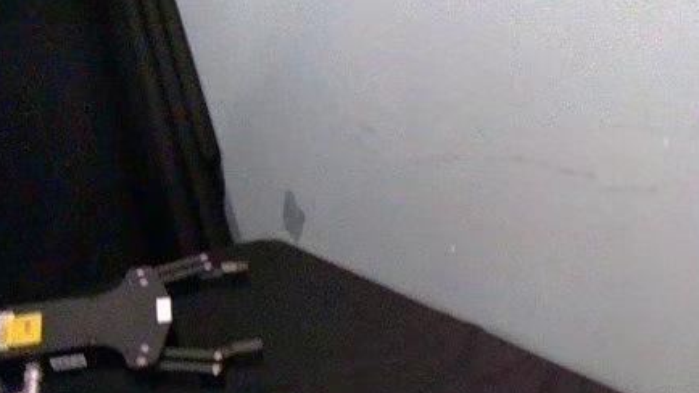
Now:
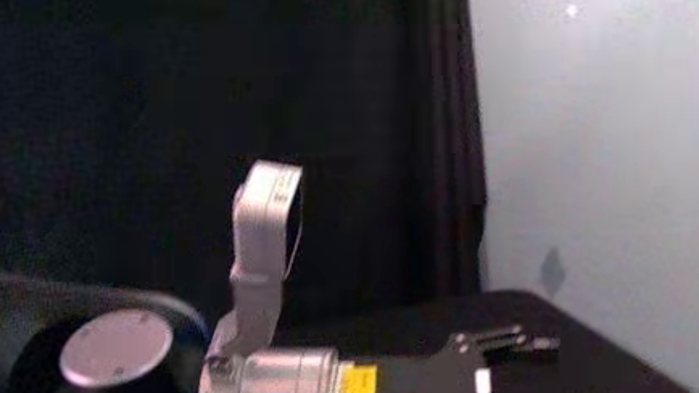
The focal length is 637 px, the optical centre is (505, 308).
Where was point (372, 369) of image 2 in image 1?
[36, 315]
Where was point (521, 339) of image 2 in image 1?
[207, 266]
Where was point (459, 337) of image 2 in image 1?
[138, 272]
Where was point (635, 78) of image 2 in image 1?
[323, 7]
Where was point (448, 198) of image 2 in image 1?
[175, 154]
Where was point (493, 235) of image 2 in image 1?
[234, 188]
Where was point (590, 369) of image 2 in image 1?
[331, 300]
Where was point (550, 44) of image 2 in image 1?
out of view
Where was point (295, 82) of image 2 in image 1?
out of view
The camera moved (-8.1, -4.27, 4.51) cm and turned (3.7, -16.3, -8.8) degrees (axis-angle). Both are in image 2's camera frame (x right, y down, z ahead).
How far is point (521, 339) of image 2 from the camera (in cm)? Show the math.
Same point in image 1: (207, 266)
Lens distortion: small
Corrected for the turn = (207, 266) rotated by (-3.7, 16.3, 8.8) degrees = (413, 281)
Shift in x = 413 − 521 = -108 px
Pixels from centre = 413 − 505 = -92 px
Depth = (focal length × move right − pixels from centre × move ahead) / shift = (637 × (-8.1) − (-92) × 4.51) / (-108) = (-5159.7 − (-414.92)) / (-108) = -4744.78 / (-108) = 43.9 cm
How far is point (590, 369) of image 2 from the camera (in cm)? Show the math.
Same point in image 1: (331, 300)
Lens distortion: small
Corrected for the turn = (331, 300) rotated by (-3.7, 16.3, 8.8) degrees = (516, 329)
Shift in x = 516 − 590 = -74 px
Pixels from centre = 516 − 505 = 11 px
Depth = (focal length × move right − pixels from centre × move ahead) / shift = (637 × (-8.1) − 11 × 4.51) / (-74) = (-5159.7 − 49.61) / (-74) = -5209.31 / (-74) = 70.4 cm
